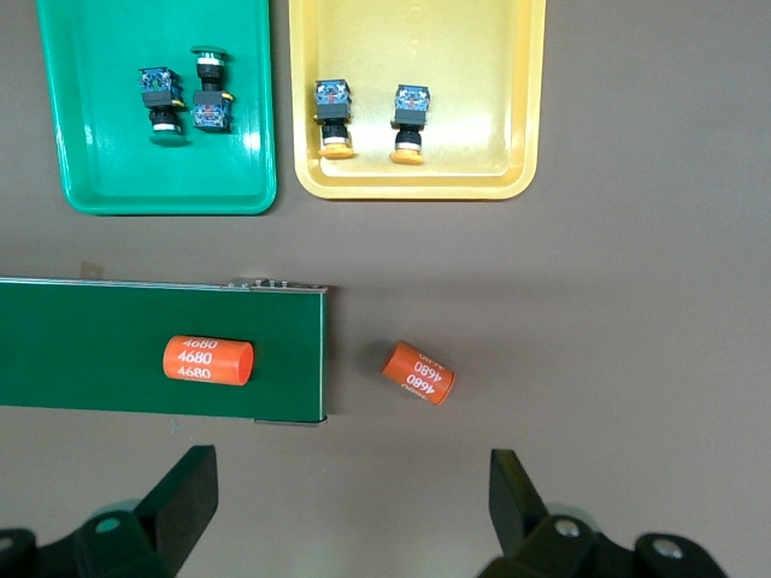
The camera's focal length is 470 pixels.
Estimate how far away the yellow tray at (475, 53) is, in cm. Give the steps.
True span ≈ 26.4 cm
Edges: (293, 99), (539, 99)
Span in pixels = 539 − 293 = 246 px
Distance from the camera = focal length × true span / span in pixels = 470 × 26.4 / 246 = 50.4 cm
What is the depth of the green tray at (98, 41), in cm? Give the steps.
True span ≈ 25.0 cm
Edges: (52, 107), (271, 107)
Span in pixels = 271 − 52 = 219 px
Distance from the camera = focal length × true span / span in pixels = 470 × 25.0 / 219 = 53.7 cm
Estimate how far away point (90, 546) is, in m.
0.10
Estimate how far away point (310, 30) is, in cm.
50.3
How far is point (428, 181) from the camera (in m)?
0.53
